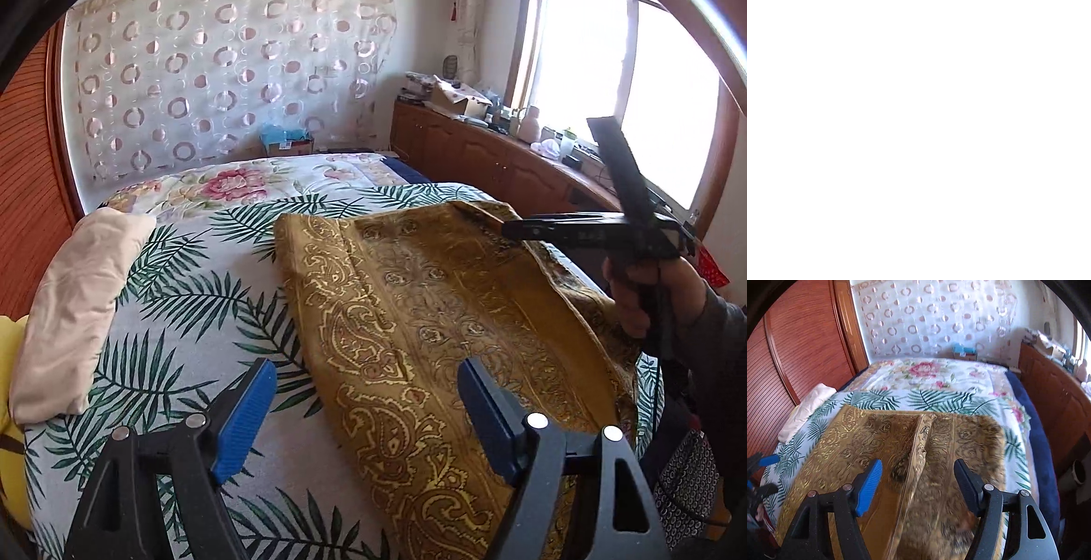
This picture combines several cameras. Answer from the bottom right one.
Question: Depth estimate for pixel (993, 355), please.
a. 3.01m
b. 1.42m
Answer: b. 1.42m

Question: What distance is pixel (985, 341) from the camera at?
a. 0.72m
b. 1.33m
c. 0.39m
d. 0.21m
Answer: b. 1.33m

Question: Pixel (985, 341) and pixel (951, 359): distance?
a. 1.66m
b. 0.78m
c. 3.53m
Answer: b. 0.78m

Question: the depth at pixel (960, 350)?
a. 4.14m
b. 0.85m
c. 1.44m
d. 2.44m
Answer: c. 1.44m

